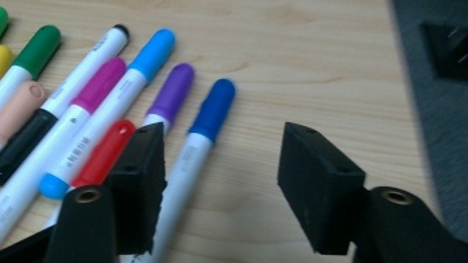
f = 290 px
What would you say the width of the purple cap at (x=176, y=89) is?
1.5 centimeters
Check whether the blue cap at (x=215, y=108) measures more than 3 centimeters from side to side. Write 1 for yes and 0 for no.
0
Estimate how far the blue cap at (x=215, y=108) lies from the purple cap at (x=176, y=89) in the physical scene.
Around 2.8 centimeters, point to point.
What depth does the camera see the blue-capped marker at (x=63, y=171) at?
Looks like 14.9 centimeters.
